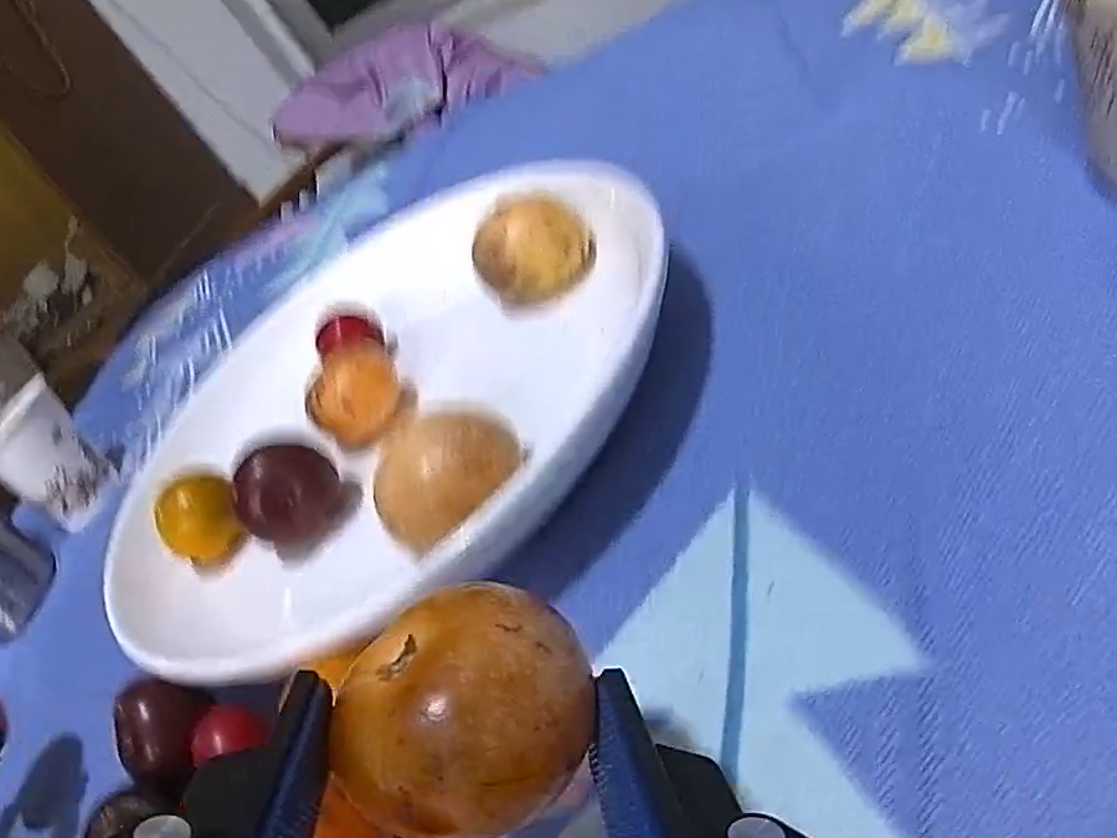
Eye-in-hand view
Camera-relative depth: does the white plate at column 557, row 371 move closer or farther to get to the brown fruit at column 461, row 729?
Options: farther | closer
closer
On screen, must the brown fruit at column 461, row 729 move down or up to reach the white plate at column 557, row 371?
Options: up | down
up
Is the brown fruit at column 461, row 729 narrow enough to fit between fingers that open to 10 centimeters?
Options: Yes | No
Yes
